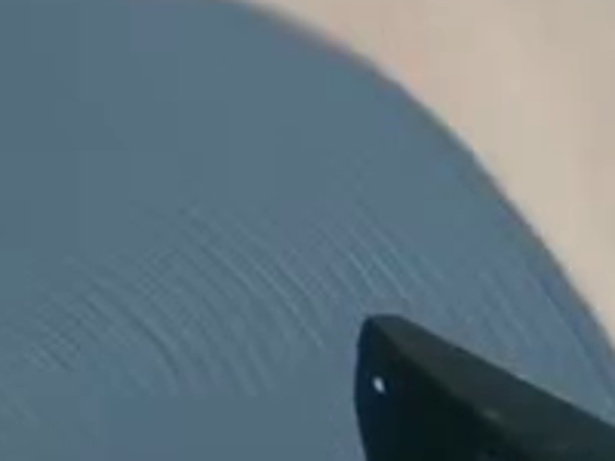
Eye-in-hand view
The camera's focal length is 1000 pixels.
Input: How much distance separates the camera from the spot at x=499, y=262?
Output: I'd say 26.9 cm.
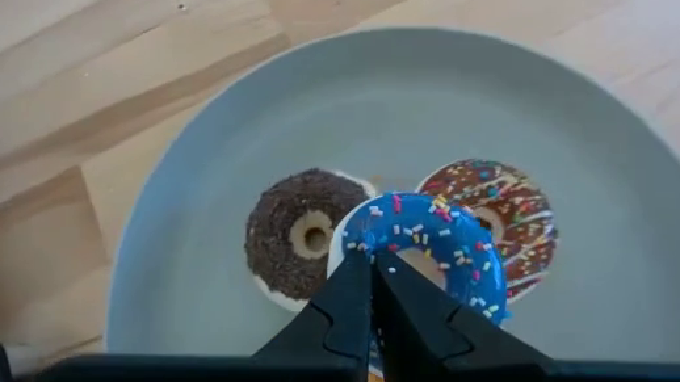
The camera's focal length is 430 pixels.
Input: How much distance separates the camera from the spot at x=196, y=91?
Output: I'd say 18.0 cm.
